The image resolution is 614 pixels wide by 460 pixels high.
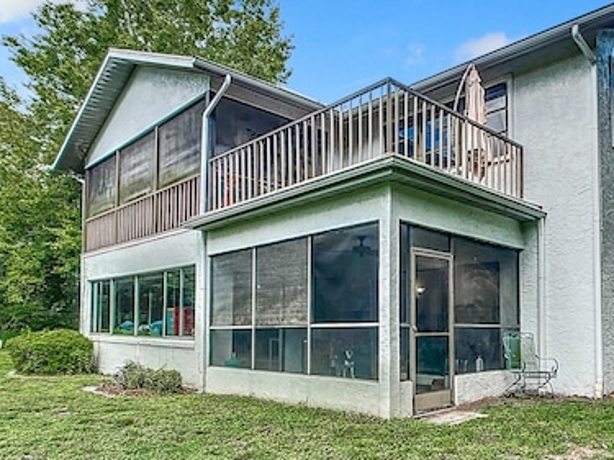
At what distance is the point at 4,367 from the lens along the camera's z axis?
1418cm

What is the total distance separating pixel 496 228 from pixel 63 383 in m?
9.17

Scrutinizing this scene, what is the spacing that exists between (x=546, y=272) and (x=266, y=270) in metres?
4.66

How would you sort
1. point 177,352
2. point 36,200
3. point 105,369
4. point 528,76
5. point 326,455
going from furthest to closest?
point 36,200 → point 105,369 → point 177,352 → point 528,76 → point 326,455

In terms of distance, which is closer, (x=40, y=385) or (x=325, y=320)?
(x=325, y=320)

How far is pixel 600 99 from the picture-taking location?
8.12 m

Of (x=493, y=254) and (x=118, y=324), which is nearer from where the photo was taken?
(x=493, y=254)

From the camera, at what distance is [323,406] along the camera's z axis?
23.5 ft

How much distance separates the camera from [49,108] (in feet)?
72.1

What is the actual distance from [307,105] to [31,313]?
57.0ft

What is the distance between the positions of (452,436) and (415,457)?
3.05 feet

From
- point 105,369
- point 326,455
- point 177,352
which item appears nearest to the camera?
point 326,455

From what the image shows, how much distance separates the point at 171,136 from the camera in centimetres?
1231

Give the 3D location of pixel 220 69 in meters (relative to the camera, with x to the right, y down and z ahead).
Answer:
(-1.56, -2.97, 10.46)

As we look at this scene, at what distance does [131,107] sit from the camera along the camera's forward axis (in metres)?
14.0

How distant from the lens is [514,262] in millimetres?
8528

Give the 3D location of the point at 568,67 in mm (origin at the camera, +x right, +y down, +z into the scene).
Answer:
(4315, -2653, 8382)

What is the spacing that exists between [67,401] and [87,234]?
8.01 metres

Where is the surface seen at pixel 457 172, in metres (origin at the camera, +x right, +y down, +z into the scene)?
(2.29, -0.86, 7.77)

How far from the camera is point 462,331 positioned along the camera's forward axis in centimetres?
734

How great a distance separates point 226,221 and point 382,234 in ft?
12.1

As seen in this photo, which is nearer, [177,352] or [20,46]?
[177,352]

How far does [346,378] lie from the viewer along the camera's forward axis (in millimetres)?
6891
